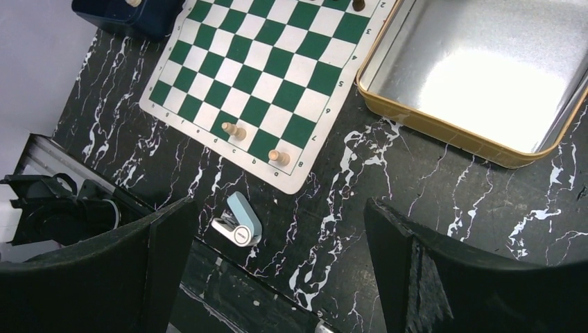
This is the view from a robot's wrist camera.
The approach depth from the fingertips to the board located at (262, 58) is about 31 cm.
With respect to the fingers, the board located at (262, 58) is located on the left.
